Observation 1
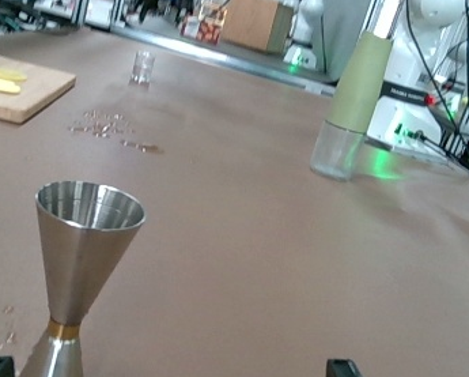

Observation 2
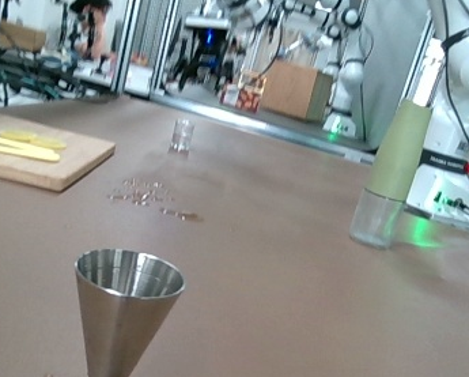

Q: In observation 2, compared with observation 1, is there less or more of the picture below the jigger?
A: less
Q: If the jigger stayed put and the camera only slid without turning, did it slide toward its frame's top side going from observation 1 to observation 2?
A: yes
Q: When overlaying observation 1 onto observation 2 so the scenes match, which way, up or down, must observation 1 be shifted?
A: down
